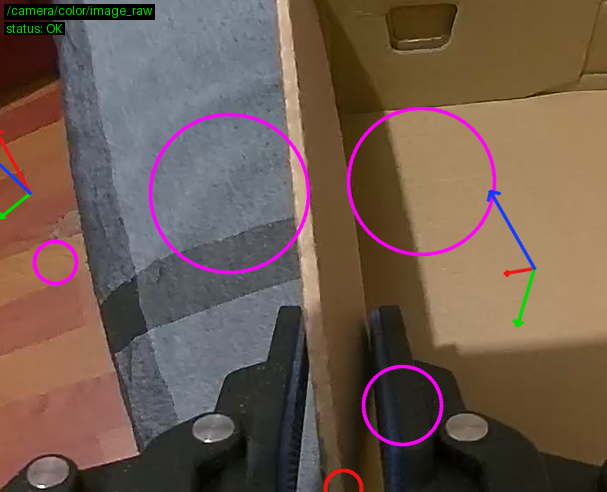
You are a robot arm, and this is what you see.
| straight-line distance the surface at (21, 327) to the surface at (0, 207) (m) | 0.256 |
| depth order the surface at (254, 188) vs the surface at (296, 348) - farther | surface at (254, 188) |
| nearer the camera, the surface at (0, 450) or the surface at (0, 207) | surface at (0, 450) |
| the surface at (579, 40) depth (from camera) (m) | 0.218 |
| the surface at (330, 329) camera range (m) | 0.099 |
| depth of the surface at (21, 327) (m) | 0.857 |
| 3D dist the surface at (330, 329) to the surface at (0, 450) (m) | 0.923 |
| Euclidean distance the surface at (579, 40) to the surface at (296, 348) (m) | 0.209 |
